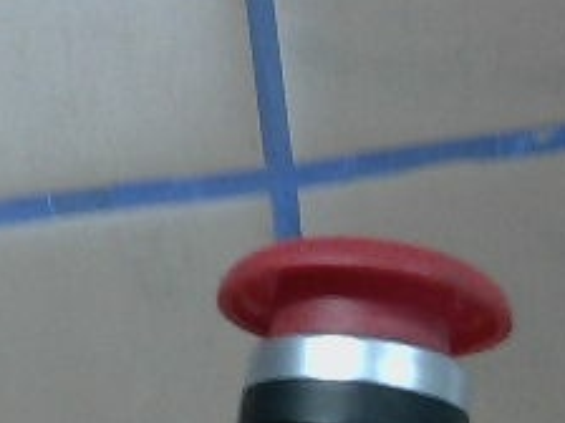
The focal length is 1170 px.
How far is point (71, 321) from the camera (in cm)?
42.3
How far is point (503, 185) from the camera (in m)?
0.410
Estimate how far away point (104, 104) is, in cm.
42.9
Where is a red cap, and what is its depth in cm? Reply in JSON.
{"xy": [314, 285], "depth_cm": 14.7}
